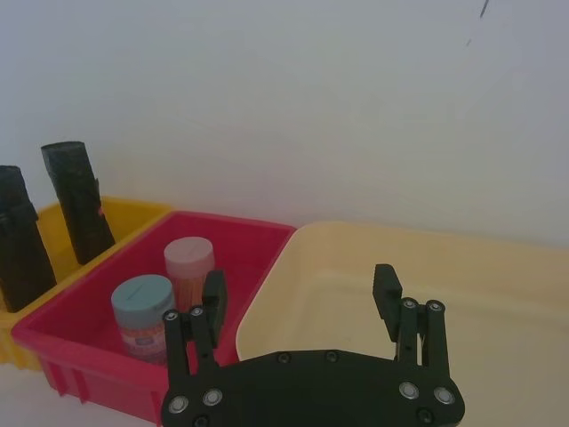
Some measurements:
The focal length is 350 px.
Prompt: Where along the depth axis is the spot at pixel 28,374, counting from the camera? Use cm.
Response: 31.8 cm

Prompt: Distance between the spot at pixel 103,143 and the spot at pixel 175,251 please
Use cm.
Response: 27.0 cm

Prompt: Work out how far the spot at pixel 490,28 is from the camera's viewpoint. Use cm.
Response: 33.2 cm

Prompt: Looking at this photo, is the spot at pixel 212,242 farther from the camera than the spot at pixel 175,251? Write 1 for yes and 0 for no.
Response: 1

